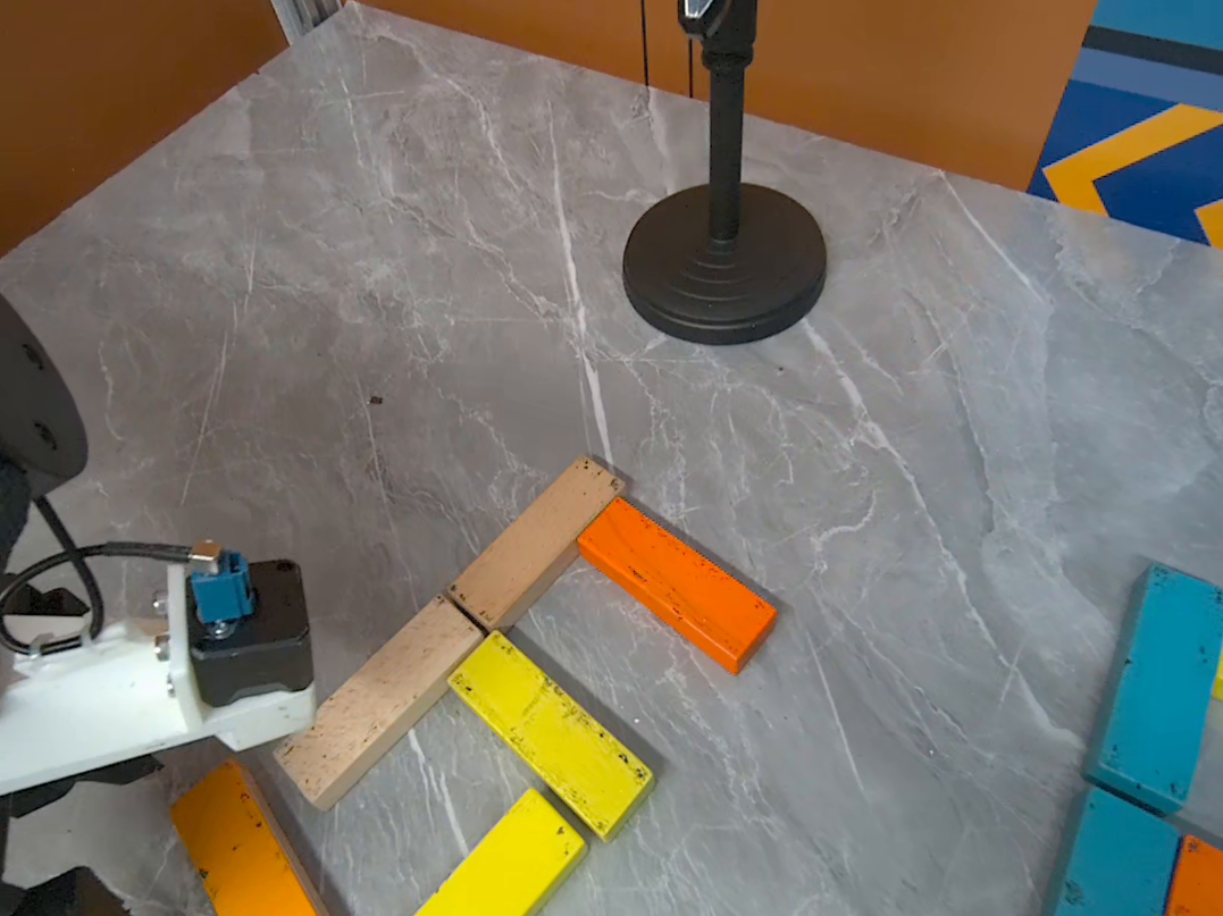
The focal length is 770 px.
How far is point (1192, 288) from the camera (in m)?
0.405
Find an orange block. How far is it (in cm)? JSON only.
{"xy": [689, 591], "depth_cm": 32.7}
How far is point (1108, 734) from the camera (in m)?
0.280
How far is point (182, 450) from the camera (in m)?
0.416
